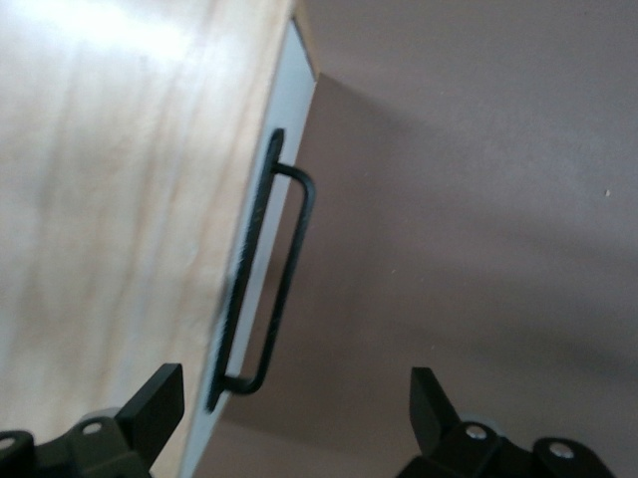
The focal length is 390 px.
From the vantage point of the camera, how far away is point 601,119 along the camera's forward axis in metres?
0.37

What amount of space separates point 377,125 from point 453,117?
0.07 metres

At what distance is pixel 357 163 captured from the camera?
1.293 feet

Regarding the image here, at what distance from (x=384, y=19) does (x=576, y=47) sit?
183mm

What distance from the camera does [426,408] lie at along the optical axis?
0.13 m

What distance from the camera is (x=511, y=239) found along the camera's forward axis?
0.40 m

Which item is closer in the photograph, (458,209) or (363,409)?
(458,209)

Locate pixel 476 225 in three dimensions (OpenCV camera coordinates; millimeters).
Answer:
(160, -18, 400)

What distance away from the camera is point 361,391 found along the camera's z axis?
0.45 metres

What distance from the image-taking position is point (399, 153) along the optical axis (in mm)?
390

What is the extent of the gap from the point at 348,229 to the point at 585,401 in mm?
333

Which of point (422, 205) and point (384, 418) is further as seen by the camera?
point (384, 418)

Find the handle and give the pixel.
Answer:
(274, 289)

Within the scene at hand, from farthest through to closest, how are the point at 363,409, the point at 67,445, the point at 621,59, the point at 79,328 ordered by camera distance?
the point at 363,409 > the point at 621,59 > the point at 79,328 > the point at 67,445

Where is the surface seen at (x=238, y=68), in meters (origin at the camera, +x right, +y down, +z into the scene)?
(-0.040, -0.083, 0.182)

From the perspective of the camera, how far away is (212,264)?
0.671 feet

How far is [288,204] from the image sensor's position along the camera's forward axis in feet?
1.34

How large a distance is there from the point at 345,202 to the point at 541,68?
22.7 centimetres
